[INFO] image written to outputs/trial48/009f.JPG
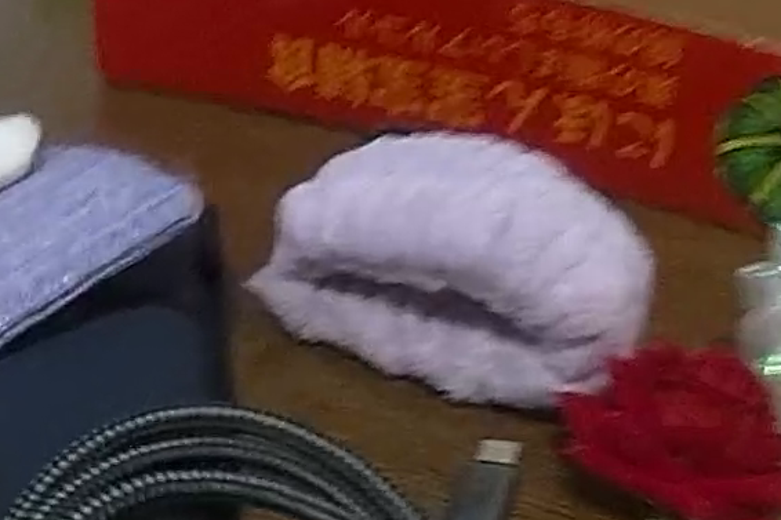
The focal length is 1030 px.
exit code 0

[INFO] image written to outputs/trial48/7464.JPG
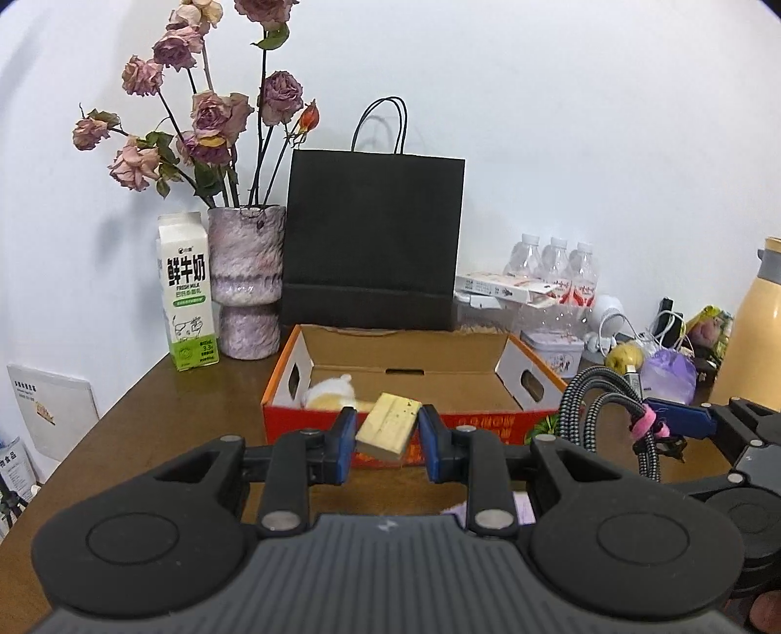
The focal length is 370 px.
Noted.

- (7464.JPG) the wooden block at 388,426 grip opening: 20 millimeters
